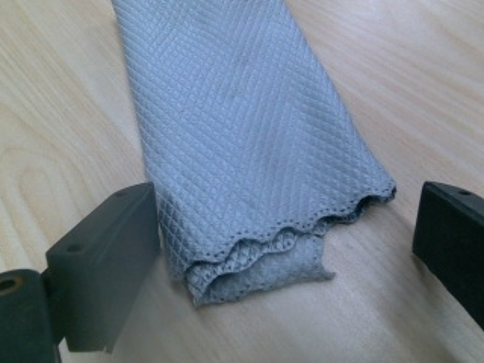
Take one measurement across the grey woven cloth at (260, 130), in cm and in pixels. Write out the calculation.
Actual size ≈ 7.2 cm
Edge pixels: (143, 157), (345, 111)
Size in the image = sqrt((345 - 143)^2 + (157 - 111)^2) = 207 px
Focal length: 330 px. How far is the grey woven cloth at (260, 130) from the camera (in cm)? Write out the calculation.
Distance from the camera = focal length * actual size / size in the image = 330 * 7.2 / 207 = 11.5 cm
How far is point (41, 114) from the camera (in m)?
0.13
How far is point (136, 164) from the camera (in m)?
0.12
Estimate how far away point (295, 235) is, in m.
0.10
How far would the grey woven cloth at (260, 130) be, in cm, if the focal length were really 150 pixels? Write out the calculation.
Distance from the camera = focal length * actual size / size in the image = 150 * 7.2 / 207 = 5.2 cm
